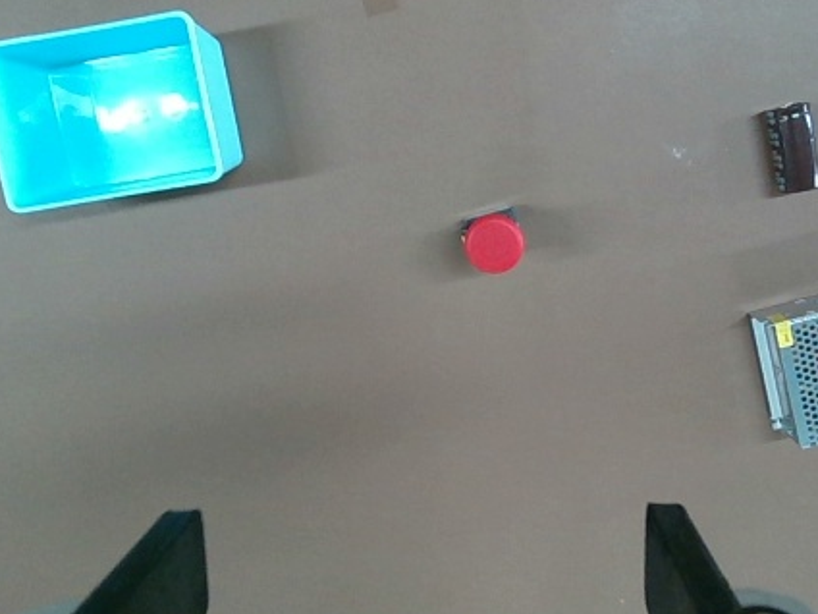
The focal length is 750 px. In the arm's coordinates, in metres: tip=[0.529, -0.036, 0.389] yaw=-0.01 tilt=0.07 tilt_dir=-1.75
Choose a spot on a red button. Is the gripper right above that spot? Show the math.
Red button: pixel (492, 244)
Going straight down, the gripper lands at: (467, 256)
Error right in the picture: about 0.017 m
Error up in the picture: about 0.008 m
Picture right, in the arm's axes = (cos(yaw), sin(yaw)) = (cos(-0.01), sin(-0.01)) = (1.000, -0.010)
Picture up, in the arm's axes = (-sin(yaw), cos(yaw)) = (0.010, 1.000)
Move = error right * picture right + error up * picture up = 0.017 * (1.000, -0.010) + 0.008 * (0.010, 1.000) = (0.017, 0.008) m
Target = tip + move = (0.529, -0.036) + (0.017, 0.008) = (0.546, -0.028) m
Distance to move = sqrt(0.017^2 + 0.008^2) = 0.019 m
Lined up (within 0.02 m)? 0.019 < 0.02, so yes
